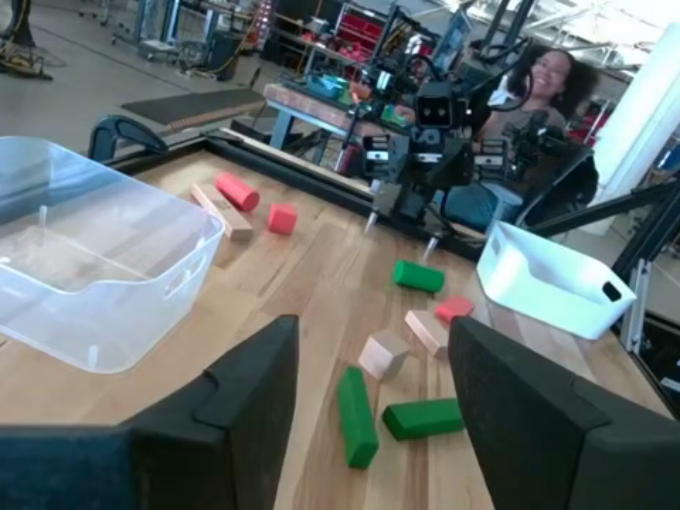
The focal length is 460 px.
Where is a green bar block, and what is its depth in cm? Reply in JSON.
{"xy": [424, 418], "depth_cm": 36.2}
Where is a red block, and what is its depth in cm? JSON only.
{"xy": [231, 186], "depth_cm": 62.5}
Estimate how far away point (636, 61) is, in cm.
439.4
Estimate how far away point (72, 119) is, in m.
3.319
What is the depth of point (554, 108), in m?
0.596
